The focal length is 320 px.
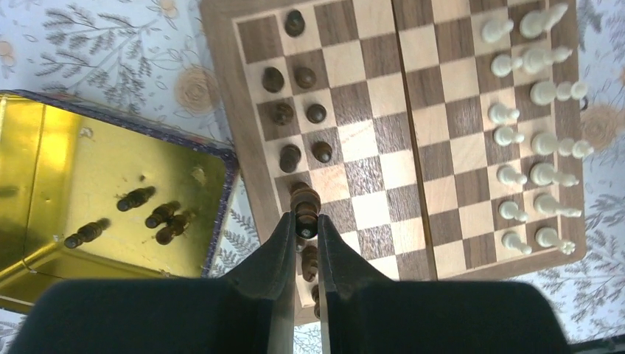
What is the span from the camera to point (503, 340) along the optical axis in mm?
30

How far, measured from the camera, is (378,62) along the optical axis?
0.247 meters

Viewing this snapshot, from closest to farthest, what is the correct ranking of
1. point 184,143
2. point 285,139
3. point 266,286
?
point 266,286 < point 184,143 < point 285,139

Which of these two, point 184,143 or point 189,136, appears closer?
point 184,143

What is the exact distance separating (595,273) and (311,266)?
30.0cm

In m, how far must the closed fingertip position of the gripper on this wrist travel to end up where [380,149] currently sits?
0.134

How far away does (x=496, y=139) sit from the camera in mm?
262

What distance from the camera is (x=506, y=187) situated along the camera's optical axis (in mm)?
275

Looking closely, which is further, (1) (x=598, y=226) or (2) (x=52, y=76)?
(1) (x=598, y=226)

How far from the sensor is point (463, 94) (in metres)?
0.256

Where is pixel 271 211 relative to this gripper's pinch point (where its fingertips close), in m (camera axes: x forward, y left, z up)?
(0.121, 0.034, -0.008)

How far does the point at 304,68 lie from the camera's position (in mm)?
244

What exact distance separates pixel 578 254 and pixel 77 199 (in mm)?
462

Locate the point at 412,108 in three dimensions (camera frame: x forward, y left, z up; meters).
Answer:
(0.256, -0.080, 0.058)

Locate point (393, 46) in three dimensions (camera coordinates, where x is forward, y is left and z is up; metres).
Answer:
(0.245, -0.061, 0.104)

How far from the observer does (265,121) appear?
0.832ft

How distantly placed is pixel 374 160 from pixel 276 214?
94mm

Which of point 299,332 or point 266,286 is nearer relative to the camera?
point 266,286

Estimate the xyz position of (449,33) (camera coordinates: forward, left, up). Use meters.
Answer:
(0.245, -0.105, 0.114)

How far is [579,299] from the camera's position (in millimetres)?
333

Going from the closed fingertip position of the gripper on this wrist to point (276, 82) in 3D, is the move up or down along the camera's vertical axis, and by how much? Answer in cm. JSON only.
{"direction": "up", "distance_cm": 9.4}

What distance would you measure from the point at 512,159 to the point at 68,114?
37.9 centimetres

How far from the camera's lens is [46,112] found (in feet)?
0.857

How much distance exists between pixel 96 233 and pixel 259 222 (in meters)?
0.150

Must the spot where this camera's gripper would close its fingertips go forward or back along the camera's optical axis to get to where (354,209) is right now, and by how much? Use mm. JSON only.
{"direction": "forward", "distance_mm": 123}

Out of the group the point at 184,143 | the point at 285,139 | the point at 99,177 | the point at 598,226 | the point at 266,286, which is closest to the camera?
the point at 266,286

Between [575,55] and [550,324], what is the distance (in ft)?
1.032
